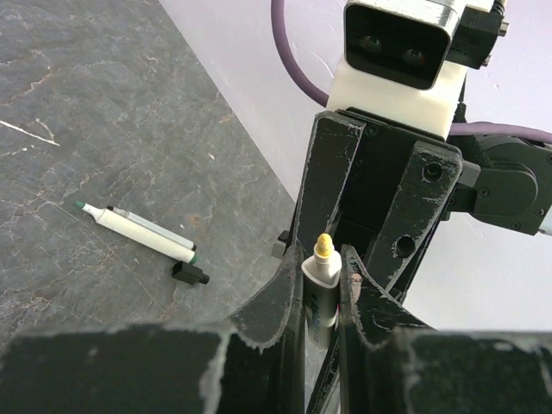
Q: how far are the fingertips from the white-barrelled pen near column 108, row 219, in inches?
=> Around 8.6 in
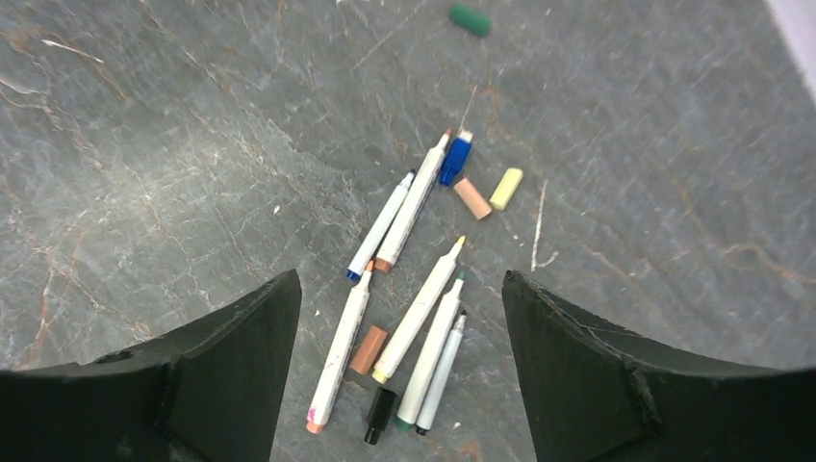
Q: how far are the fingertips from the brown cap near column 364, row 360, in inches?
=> Around 5.4 in
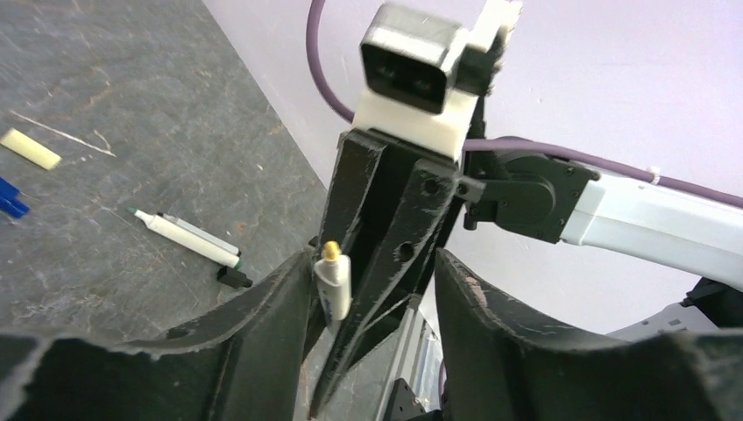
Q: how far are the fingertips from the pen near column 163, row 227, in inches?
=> Around 9.6 in
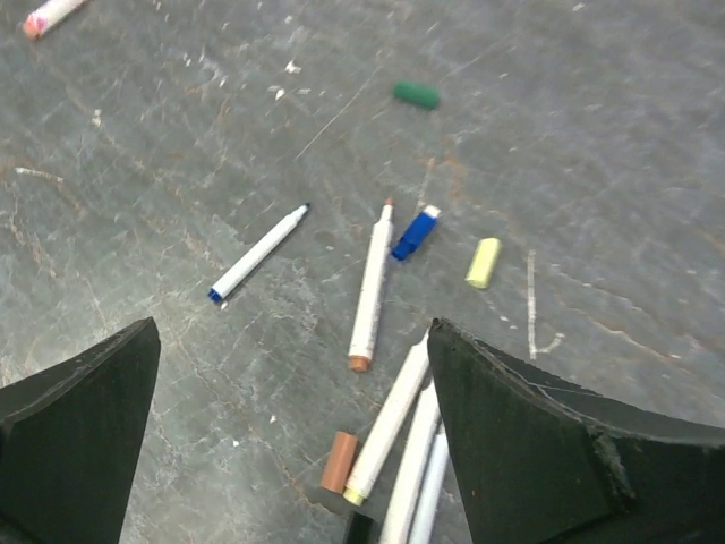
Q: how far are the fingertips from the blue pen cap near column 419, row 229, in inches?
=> Around 6.9 in
